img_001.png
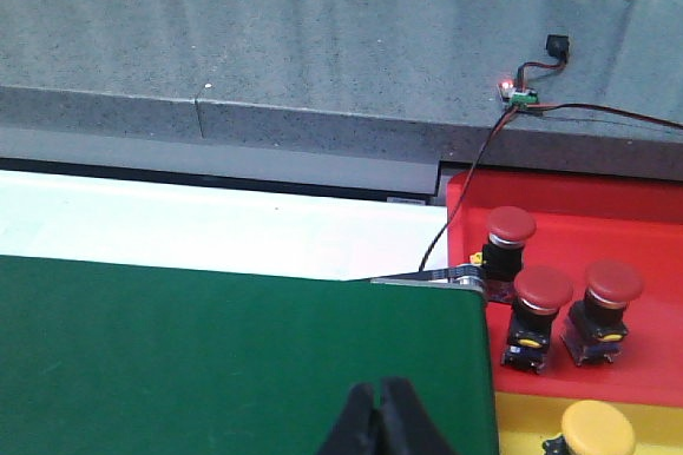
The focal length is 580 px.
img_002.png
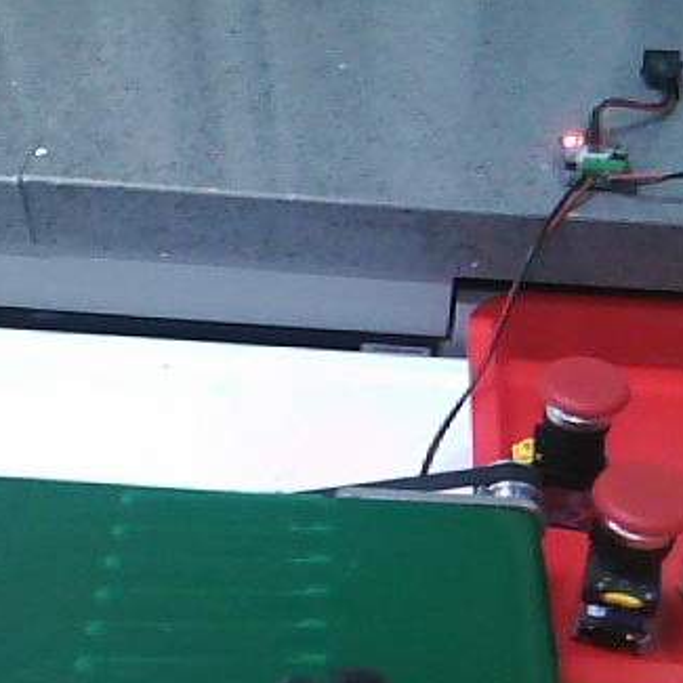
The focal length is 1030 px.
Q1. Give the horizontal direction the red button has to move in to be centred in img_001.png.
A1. left

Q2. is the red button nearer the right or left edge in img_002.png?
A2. right

